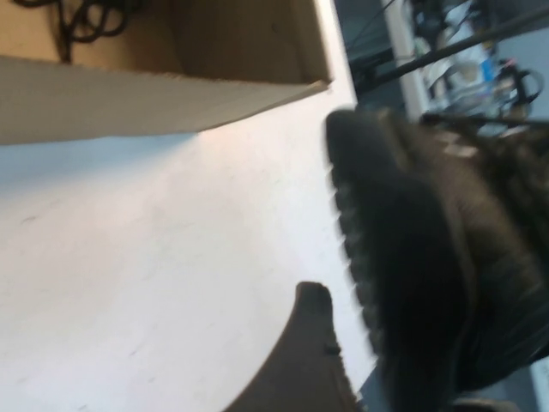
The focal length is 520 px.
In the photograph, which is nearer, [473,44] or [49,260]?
[49,260]

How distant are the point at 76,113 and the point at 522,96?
2.021 metres

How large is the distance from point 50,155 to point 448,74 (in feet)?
3.643

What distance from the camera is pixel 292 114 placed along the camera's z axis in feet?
1.923

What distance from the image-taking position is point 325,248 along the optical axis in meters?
0.593

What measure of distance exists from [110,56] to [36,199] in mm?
121

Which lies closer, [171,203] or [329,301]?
[329,301]

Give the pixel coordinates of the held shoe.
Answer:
(413, 258)

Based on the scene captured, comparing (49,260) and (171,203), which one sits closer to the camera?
(49,260)

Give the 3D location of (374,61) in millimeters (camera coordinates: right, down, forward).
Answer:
(418, -635, 2130)

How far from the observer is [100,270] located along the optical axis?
325 mm

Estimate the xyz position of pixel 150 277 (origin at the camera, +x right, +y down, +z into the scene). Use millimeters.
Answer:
(-83, 42, 358)

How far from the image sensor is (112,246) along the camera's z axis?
1.102ft

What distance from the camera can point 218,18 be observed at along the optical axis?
1.338 feet

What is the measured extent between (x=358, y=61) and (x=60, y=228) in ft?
6.649

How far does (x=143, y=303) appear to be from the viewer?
34.9cm

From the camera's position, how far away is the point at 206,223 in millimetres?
421

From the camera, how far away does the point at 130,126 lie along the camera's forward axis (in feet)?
1.054

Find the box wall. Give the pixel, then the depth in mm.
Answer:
(128,86), 217 mm
